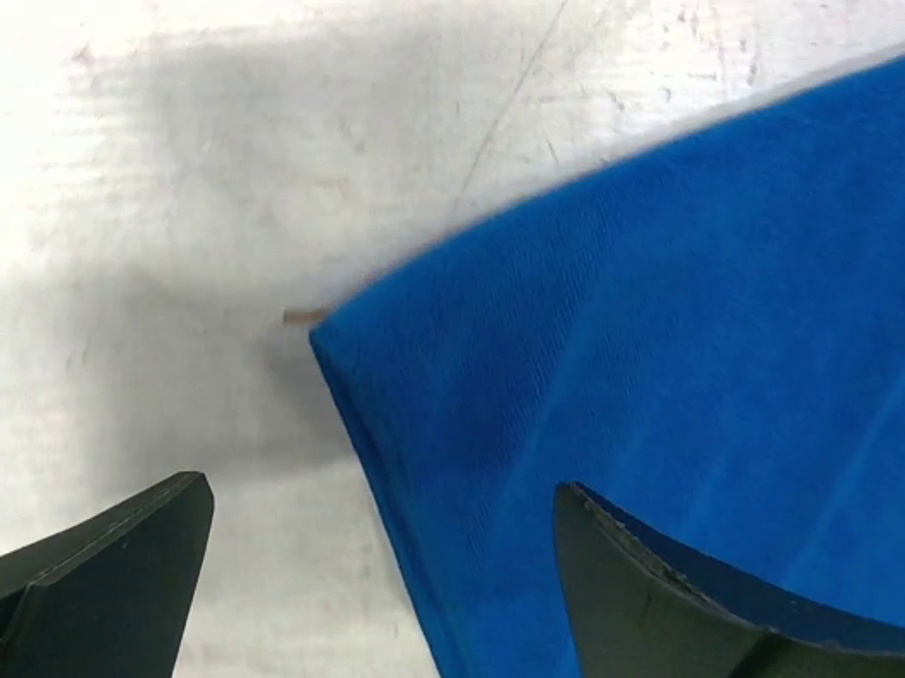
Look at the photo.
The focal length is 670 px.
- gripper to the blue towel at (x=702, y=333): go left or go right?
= right
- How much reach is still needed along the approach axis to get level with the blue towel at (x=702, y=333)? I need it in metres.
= 0.057
